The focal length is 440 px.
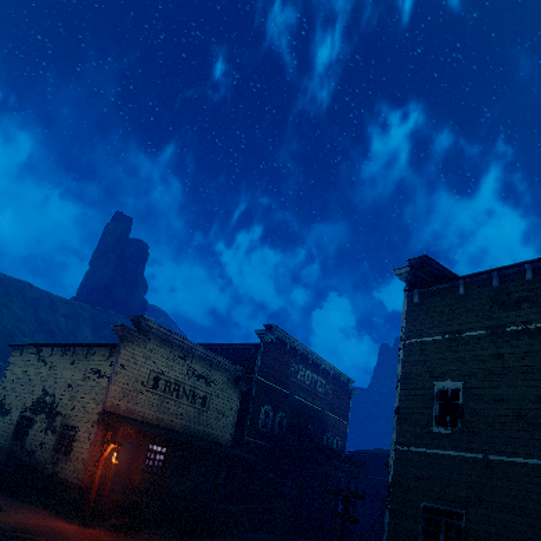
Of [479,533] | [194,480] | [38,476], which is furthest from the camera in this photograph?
[194,480]

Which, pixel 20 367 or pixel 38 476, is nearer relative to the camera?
pixel 38 476

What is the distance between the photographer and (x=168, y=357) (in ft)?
72.3

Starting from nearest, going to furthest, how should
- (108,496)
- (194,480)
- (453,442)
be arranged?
(453,442)
(108,496)
(194,480)

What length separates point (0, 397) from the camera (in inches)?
902

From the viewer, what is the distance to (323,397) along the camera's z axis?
36.9m

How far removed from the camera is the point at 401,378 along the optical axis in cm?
1722

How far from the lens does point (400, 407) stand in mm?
16727

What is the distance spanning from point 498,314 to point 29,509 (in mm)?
17937

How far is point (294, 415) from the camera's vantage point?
1282 inches

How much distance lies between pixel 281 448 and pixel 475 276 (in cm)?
1976

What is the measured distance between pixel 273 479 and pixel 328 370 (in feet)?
36.5

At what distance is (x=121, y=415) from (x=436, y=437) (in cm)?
1272

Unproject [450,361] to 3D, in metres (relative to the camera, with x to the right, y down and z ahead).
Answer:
(6.09, 3.26, 16.10)

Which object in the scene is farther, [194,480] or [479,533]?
[194,480]

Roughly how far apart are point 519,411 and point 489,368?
162 centimetres

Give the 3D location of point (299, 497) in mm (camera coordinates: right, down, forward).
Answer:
(1778, 14310, 26938)

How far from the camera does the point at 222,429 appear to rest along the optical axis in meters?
25.1

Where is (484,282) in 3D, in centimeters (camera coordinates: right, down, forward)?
(720, 56, 1647)

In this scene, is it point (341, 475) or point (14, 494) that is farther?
point (341, 475)

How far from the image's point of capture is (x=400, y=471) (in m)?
15.6

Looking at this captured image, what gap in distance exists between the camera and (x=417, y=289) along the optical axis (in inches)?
720

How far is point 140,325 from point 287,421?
1578 cm
